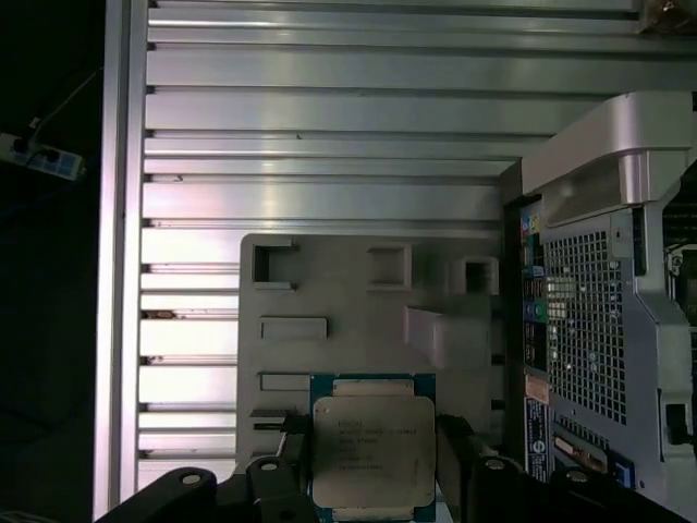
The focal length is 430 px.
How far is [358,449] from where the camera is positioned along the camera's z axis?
150mm

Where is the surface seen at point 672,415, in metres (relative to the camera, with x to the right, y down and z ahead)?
(0.161, 0.073, 0.211)

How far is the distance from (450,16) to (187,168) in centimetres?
27.4

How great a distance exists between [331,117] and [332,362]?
0.215 metres

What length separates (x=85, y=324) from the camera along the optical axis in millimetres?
1169

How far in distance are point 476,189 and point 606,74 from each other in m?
0.164

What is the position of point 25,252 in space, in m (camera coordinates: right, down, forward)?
(-0.879, -0.043, 1.167)

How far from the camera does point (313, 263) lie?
37.0cm

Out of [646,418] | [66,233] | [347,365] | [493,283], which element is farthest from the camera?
[66,233]

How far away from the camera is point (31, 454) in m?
1.160

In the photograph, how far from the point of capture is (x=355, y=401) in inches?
5.96

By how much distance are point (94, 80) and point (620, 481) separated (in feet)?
4.725

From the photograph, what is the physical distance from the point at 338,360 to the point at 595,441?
0.634 ft

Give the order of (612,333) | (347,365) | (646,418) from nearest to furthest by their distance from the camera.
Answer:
1. (646,418)
2. (612,333)
3. (347,365)

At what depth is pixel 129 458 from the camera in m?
0.363

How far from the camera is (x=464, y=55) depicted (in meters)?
0.390

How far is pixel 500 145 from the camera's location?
386 mm

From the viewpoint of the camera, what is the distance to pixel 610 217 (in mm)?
248

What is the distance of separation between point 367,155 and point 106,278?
251mm

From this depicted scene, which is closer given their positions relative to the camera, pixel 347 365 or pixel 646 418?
pixel 646 418

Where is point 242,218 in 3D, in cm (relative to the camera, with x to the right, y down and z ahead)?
(-9.1, -4.3, 37.7)

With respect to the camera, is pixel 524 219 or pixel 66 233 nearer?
pixel 524 219

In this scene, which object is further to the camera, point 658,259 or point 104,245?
point 104,245
